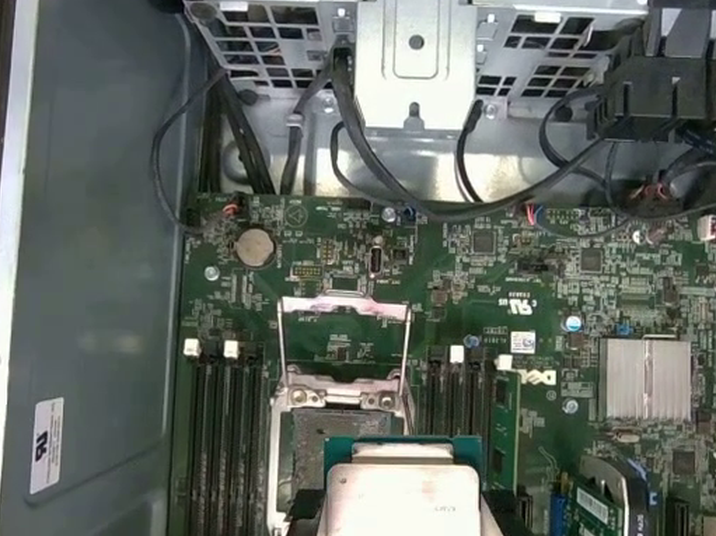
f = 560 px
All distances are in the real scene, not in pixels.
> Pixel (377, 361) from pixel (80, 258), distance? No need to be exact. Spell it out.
Fifteen centimetres.
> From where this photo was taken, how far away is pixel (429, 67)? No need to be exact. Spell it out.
Twenty-three centimetres.
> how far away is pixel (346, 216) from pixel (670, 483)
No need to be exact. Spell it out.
Twenty-two centimetres.
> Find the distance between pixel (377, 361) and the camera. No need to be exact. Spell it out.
Twenty-nine centimetres.
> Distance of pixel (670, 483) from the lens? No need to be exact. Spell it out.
Twenty-eight centimetres.
